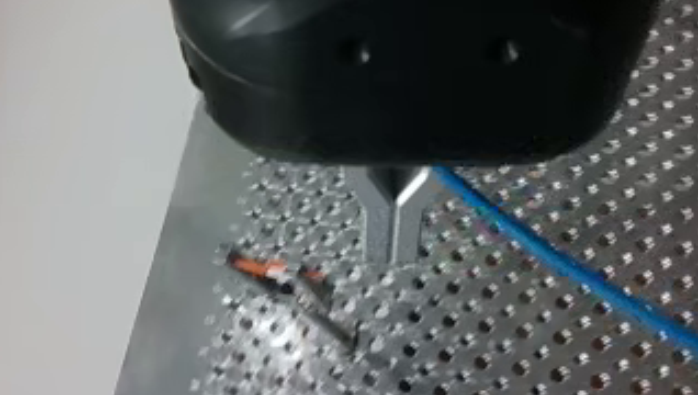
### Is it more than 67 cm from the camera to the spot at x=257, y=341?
No.

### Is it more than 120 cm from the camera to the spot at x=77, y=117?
No.

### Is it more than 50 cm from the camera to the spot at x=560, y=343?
No.

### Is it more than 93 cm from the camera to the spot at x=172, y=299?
No.

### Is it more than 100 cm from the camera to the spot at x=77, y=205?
No.

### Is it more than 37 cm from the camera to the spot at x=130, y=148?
Yes.

